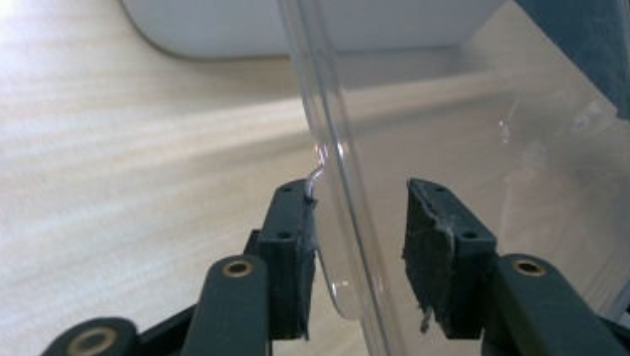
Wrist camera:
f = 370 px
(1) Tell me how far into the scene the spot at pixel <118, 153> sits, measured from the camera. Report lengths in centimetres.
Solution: around 15.2 cm
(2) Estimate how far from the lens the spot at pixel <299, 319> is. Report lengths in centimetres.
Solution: around 7.9 cm
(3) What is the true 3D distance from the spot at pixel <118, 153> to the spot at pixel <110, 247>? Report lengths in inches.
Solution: around 1.6 in
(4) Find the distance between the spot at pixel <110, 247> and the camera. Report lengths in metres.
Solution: around 0.132 m
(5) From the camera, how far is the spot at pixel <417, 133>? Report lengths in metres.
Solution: around 0.172 m
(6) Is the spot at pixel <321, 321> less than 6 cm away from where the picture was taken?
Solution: no
